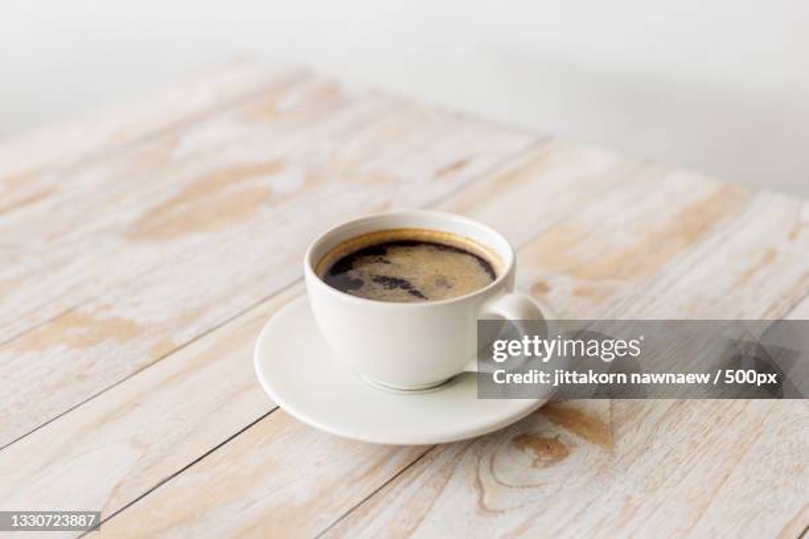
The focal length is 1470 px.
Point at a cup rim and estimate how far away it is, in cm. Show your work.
Position in the image: (407, 305)
Edges: (304, 266), (516, 255)
Apparent size = √((516 - 304)² + (266 - 255)²) = 212 px
Real size ≈ 10.0 cm
Depth = focal length · real size / apparent size = 1470 · 10.0 / 212 = 69.3 cm
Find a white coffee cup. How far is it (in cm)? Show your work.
Position in the image: (413, 324)
Edges: (317, 321), (529, 297)
Apparent size = √((529 - 317)² + (321 - 297)²) = 213 px
Real size ≈ 9.7 cm
Depth = focal length · real size / apparent size = 1470 · 9.7 / 213 = 66.9 cm
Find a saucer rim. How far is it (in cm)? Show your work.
Position in the image: (374, 436)
Edges: (253, 365), (528, 415)
Apparent size = √((528 - 253)² + (415 - 365)²) = 280 px
Real size ≈ 12.7 cm
Depth = focal length · real size / apparent size = 1470 · 12.7 / 280 = 66.7 cm
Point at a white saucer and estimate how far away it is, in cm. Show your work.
Position in the image: (360, 400)
Edges: (254, 358), (524, 416)
Apparent size = √((524 - 254)² + (416 - 358)²) = 276 px
Real size ≈ 12.8 cm
Depth = focal length · real size / apparent size = 1470 · 12.8 / 276 = 68.2 cm
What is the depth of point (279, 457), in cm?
67.5
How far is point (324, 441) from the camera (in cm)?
68.6
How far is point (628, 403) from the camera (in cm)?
71.1
